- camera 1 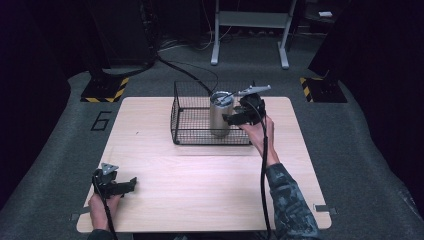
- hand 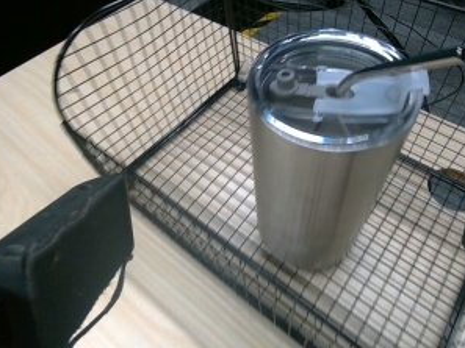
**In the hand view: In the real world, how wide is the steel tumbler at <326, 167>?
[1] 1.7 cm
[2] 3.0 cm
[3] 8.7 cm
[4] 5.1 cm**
[3]

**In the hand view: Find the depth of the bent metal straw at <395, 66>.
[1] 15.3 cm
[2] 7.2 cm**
[1]

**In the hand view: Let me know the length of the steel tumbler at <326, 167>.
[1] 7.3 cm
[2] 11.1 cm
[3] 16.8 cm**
[3]

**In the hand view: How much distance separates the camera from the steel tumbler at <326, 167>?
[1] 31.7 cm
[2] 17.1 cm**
[2]

